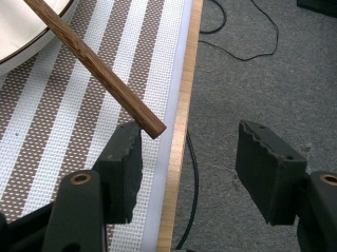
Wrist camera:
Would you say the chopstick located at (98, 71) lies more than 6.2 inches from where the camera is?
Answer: No
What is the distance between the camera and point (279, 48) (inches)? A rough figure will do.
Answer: 39 inches
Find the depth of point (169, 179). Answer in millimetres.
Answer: 142 millimetres
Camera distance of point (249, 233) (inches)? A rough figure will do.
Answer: 29 inches
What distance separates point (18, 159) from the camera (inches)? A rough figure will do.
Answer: 5 inches
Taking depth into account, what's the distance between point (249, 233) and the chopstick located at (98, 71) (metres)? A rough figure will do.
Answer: 0.81 metres
